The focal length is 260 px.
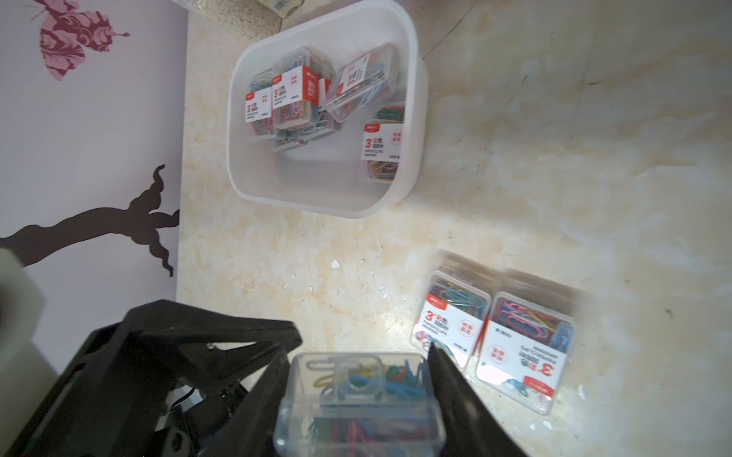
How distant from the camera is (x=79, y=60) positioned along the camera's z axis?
0.445 m

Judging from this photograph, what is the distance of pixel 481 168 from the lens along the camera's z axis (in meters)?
0.221

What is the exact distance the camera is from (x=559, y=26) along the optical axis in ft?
0.617

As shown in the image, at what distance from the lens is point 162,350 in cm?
13.9

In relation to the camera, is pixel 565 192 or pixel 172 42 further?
pixel 172 42

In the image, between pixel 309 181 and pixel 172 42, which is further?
pixel 172 42

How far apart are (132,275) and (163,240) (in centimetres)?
9.1

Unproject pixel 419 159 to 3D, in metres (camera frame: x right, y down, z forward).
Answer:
(0.057, -0.053, 0.236)

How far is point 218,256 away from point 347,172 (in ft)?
1.057

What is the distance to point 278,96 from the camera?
11.15 inches

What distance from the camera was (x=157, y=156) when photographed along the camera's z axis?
1.824 feet

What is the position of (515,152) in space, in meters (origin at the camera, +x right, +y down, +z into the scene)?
(0.128, -0.051, 0.207)

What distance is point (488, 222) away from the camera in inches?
8.63

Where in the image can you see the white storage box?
[317, 206]

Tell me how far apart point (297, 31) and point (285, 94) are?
56 mm

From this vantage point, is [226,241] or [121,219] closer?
[226,241]

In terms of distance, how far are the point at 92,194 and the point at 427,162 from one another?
62.7 cm

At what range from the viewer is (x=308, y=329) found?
346 millimetres
